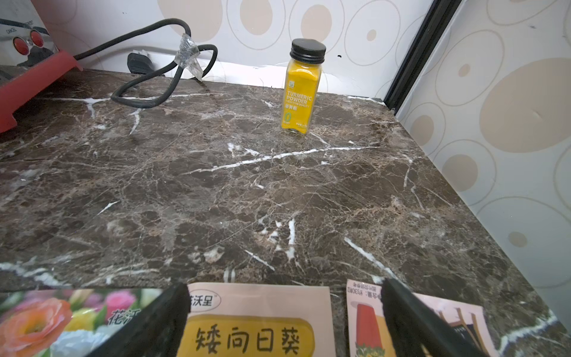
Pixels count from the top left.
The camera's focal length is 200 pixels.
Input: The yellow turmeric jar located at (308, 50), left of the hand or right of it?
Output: right
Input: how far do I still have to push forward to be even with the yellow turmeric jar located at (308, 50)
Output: ~20.0 centimeters
